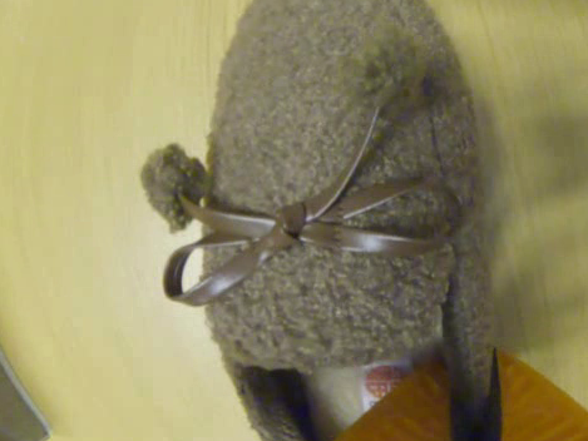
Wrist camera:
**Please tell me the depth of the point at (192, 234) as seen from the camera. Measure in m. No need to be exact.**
About 0.19 metres.

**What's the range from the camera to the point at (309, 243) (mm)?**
About 102 millimetres.

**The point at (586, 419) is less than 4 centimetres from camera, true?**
No.

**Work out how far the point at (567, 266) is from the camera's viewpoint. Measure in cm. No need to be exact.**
About 15 centimetres.

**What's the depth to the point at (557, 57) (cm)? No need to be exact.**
About 14 centimetres.

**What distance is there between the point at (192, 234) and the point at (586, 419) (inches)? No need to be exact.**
About 7 inches.

